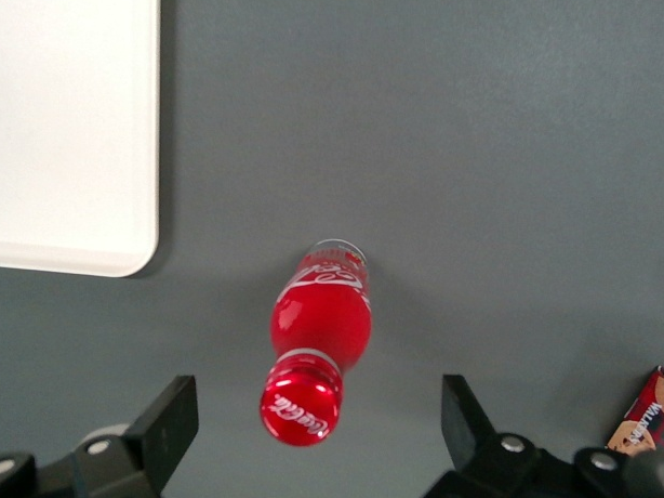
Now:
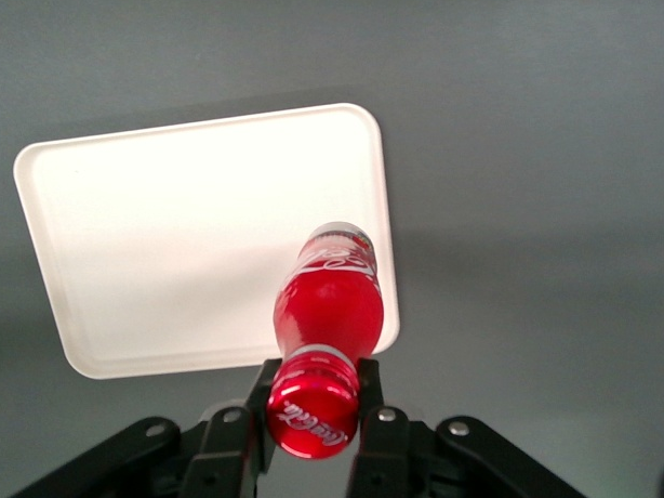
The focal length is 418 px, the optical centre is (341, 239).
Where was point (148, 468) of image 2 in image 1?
on the gripper
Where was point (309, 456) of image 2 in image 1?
moved
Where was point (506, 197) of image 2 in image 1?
[349, 87]
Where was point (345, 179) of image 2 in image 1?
[116, 11]
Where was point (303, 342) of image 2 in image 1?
moved
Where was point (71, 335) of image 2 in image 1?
out of view
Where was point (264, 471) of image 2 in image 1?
on the gripper
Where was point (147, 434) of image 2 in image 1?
on the gripper
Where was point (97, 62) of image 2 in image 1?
out of view
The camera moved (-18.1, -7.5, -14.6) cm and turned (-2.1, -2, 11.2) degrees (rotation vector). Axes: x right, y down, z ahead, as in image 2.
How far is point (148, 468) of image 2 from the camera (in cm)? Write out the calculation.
Match in image 1: it moves with the camera, so can't triangulate
Depth by eye ≈ 9.7 cm
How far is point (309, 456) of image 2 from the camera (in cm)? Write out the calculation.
Match in image 1: it moved, so can't triangulate
Depth by eye ≈ 12.8 cm
